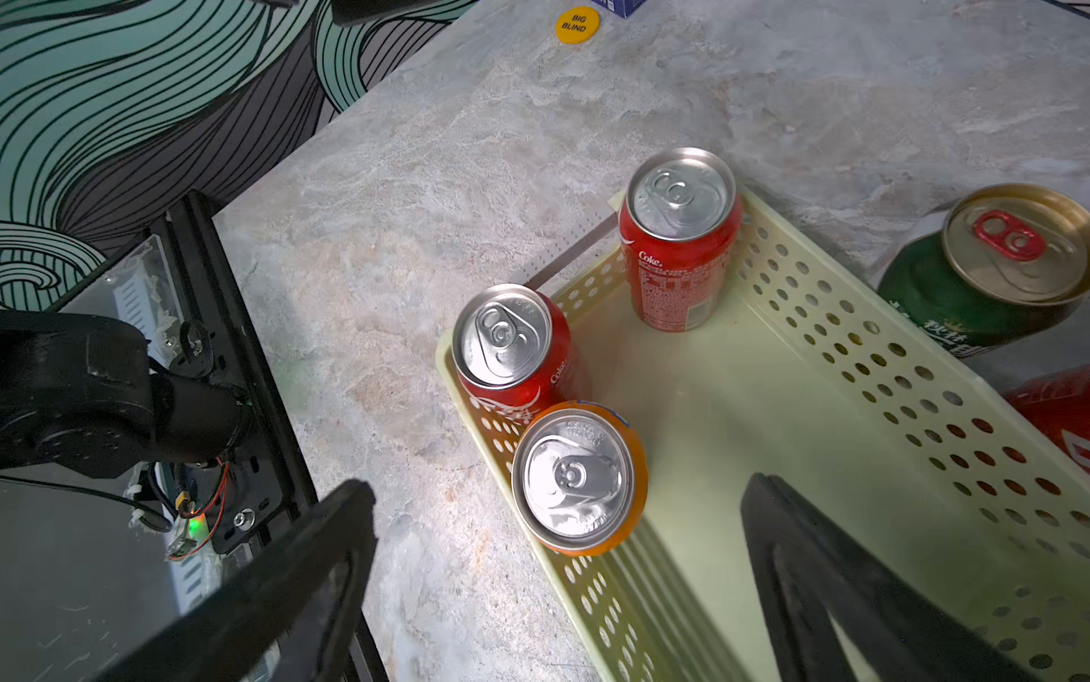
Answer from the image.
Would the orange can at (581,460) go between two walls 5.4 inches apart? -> yes
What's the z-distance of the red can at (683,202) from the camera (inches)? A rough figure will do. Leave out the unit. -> 8
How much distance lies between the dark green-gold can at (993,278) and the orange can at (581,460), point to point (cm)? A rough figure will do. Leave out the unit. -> 19
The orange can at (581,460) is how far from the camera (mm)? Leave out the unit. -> 168
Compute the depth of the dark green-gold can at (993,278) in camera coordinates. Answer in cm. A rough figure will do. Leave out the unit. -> 16
